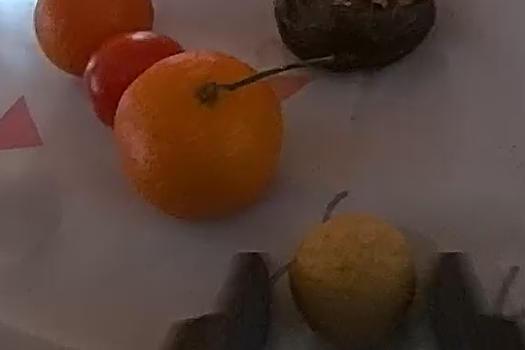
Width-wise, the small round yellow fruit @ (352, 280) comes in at 1.0 inches.
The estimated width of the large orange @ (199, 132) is 1.6 inches.
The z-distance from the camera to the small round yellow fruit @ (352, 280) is 4.4 inches.
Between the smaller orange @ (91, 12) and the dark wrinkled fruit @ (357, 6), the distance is 3.1 inches.
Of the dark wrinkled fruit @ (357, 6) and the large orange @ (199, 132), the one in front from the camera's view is the large orange.
